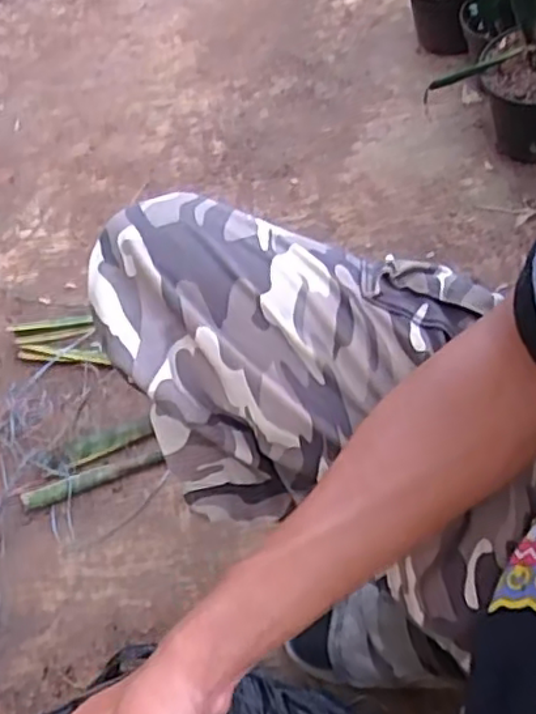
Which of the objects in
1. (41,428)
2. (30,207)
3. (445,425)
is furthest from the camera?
(30,207)

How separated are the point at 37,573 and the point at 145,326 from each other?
374 millimetres

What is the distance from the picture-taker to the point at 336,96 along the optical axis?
104.0cm

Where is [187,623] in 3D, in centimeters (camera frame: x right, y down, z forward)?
(-4.2, 13.7, 39.2)

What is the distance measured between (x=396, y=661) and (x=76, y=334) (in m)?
0.50

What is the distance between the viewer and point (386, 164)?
0.95m

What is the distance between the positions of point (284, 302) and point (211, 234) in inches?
2.62

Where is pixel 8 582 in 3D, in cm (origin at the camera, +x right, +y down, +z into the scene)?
(-24.5, 21.2, 71.6)

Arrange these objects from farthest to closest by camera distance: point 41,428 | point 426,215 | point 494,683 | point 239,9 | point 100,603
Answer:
1. point 239,9
2. point 426,215
3. point 41,428
4. point 100,603
5. point 494,683

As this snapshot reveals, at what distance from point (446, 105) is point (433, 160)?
0.10 m

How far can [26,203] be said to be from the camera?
3.358 ft

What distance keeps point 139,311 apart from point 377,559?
202 mm

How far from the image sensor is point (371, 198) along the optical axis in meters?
0.92

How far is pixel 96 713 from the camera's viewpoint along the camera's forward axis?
15.17 inches

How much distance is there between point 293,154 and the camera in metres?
0.99

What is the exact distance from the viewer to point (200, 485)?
1.752 ft

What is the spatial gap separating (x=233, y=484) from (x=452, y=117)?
0.67 m

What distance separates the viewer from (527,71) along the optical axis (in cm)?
81.6

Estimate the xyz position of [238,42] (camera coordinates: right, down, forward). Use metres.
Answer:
(-0.047, -0.499, 1.146)

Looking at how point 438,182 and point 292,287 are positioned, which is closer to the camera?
point 292,287

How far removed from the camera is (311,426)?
44.6 cm

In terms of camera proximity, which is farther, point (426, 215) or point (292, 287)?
point (426, 215)

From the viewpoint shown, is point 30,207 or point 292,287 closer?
point 292,287
